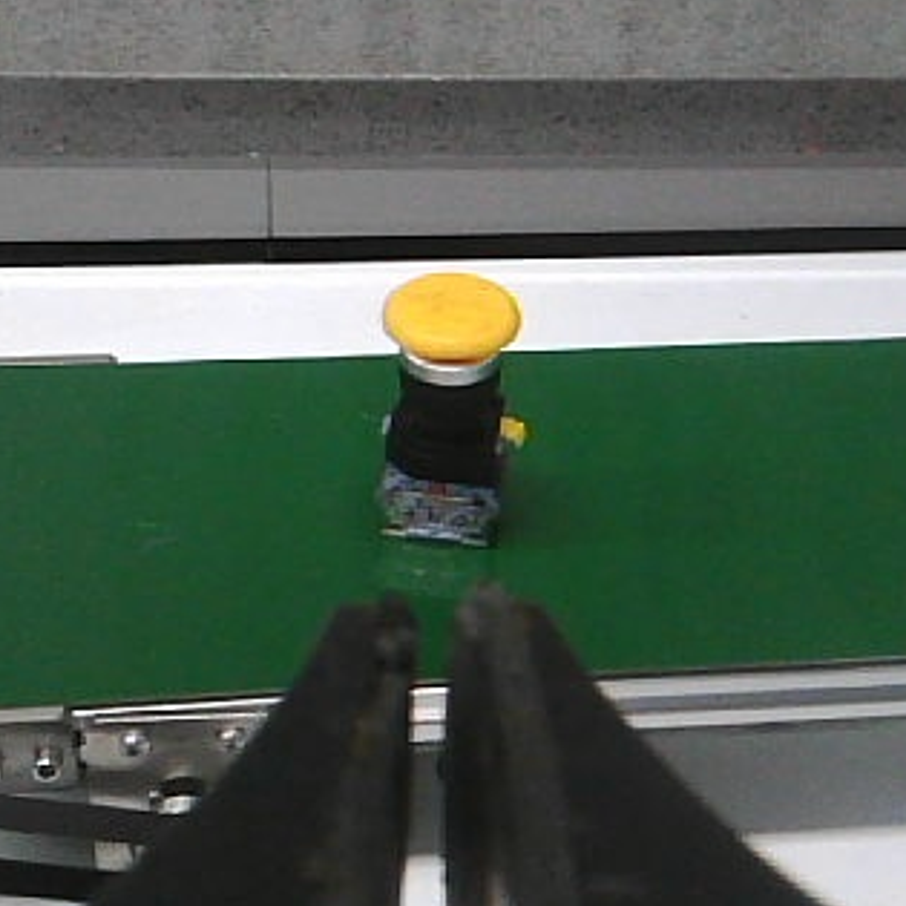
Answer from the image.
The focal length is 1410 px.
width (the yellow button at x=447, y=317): 37 mm
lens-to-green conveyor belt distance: 412 mm
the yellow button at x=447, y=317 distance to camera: 387 mm
